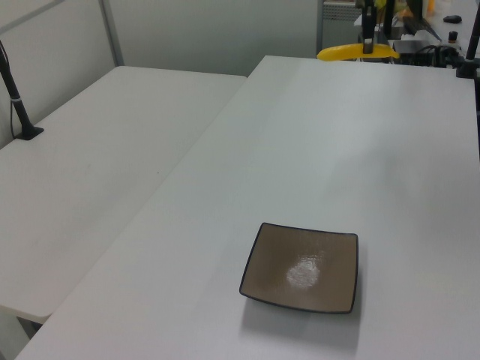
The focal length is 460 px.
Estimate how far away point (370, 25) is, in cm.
107.6
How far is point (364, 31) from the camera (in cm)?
108.8
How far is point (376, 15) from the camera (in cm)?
109.6
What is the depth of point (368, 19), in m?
1.065
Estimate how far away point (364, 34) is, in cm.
109.5
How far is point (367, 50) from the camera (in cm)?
113.1
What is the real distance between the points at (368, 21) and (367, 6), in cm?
4.0
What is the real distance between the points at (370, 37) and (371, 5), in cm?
7.1
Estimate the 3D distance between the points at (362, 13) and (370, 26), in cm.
5.1
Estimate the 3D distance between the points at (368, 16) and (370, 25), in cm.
2.2
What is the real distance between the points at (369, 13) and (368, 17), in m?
0.018
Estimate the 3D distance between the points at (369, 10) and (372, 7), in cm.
0.9
